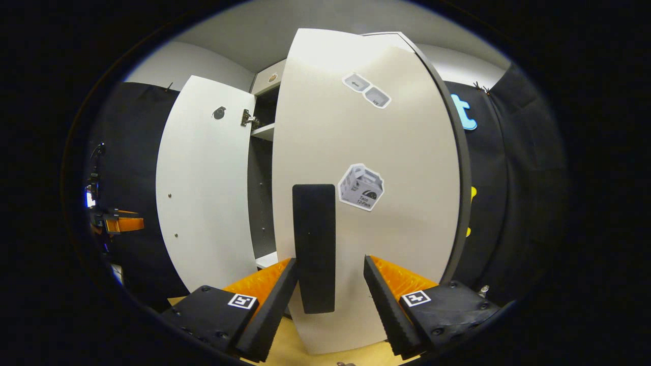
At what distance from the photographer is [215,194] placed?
1.088 ft

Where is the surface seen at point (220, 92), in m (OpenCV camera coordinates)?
(-0.303, -0.305, 0.308)

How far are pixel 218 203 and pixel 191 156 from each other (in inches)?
5.90

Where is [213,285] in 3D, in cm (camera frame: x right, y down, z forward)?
(-29.4, 28.9, 26.2)

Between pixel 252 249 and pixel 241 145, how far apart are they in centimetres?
34.5

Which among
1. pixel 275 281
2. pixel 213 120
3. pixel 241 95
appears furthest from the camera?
pixel 241 95

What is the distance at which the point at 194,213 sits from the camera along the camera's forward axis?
0.898 ft

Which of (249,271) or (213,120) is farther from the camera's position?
(249,271)

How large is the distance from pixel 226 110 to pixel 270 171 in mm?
274

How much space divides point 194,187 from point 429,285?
17.06 inches

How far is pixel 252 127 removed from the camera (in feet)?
1.423

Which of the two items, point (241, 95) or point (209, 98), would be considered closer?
point (209, 98)

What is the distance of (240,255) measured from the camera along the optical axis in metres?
0.367

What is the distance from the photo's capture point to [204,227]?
0.963ft

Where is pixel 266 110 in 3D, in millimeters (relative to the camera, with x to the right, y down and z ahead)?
(-210, -306, 479)

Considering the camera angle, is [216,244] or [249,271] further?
[249,271]

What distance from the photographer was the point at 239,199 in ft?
1.301

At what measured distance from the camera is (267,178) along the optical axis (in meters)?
0.510

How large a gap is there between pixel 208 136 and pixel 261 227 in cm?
34.0

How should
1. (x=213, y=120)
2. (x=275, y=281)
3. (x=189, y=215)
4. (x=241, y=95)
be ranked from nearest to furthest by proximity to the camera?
(x=275, y=281), (x=189, y=215), (x=213, y=120), (x=241, y=95)

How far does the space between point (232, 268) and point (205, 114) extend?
1.538 ft

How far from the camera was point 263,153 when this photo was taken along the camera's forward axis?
0.493m

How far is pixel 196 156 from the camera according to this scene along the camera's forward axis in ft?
0.931
